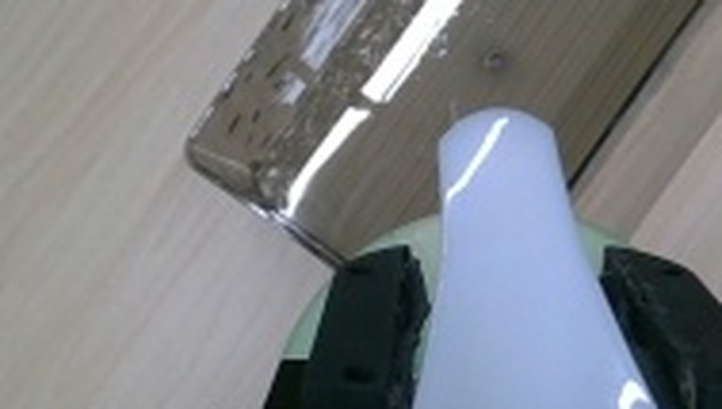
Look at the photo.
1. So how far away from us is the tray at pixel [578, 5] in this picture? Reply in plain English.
The camera is separated from the tray at pixel [578, 5] by 433 millimeters.
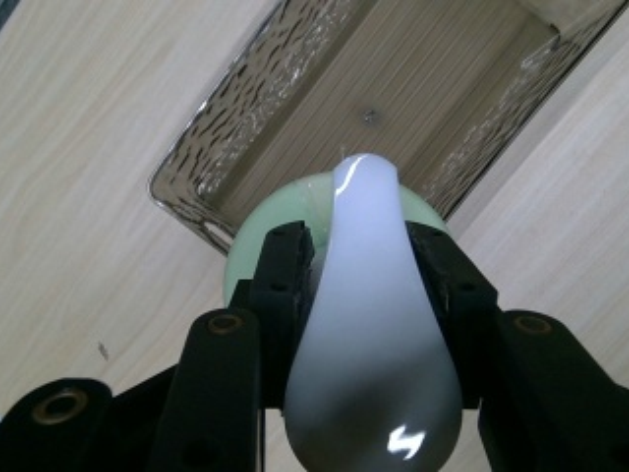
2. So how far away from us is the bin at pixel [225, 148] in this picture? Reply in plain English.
The camera is separated from the bin at pixel [225, 148] by 327 millimeters.
